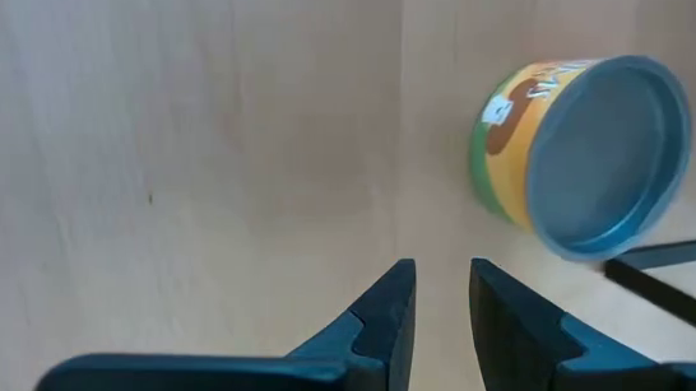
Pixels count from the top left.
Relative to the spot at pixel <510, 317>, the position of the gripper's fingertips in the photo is higher.
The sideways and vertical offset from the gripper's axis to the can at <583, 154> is 4.7 cm to the right and 2.6 cm up.
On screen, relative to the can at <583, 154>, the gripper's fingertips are lower.
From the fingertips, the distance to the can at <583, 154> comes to 6.2 cm.
